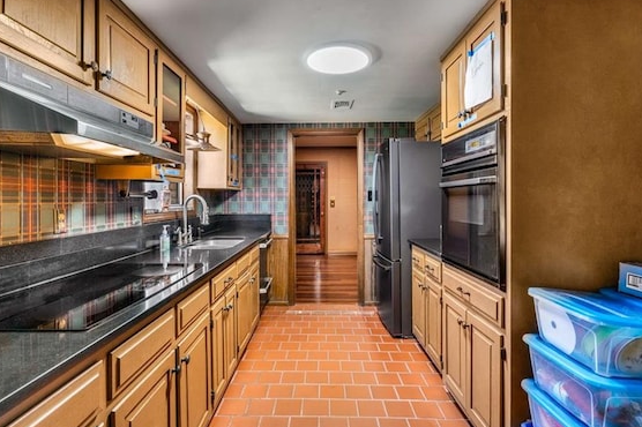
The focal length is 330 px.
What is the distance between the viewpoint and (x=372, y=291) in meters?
4.08

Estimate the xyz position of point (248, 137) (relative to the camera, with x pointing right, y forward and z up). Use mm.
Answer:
(-915, 4110, 957)

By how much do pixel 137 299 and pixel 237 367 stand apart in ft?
4.92

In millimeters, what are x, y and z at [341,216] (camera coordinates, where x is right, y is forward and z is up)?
(465, 7595, -66)

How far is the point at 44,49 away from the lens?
3.78ft

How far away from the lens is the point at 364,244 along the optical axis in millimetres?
4091

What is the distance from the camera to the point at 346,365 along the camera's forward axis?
2569 mm

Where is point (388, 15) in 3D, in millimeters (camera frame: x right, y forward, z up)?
(350, 1694, 1030)

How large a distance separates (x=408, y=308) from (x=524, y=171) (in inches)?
77.1

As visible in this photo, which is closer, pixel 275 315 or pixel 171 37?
pixel 171 37

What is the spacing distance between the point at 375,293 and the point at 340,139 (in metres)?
3.21

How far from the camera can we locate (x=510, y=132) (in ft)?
4.72

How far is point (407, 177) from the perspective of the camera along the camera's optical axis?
9.88ft

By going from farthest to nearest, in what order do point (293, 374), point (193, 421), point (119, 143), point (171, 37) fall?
point (293, 374)
point (171, 37)
point (193, 421)
point (119, 143)

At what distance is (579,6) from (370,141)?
107 inches

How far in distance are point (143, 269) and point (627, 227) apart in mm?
2368

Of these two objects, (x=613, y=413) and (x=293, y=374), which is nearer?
(x=613, y=413)

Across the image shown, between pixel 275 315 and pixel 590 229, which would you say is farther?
pixel 275 315

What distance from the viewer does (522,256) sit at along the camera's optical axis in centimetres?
144

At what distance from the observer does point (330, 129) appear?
4.04m

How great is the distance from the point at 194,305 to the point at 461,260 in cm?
146

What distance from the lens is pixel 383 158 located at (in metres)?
3.18

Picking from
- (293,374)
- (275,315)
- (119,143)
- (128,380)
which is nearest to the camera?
(128,380)
